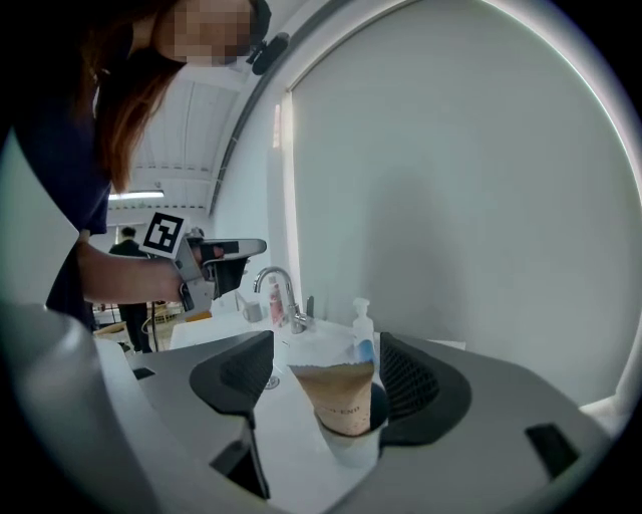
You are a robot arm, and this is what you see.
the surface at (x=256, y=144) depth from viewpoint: 102.6 cm
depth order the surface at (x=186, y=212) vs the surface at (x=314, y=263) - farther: The surface at (x=186, y=212)
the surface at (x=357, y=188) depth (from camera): 57.4 cm
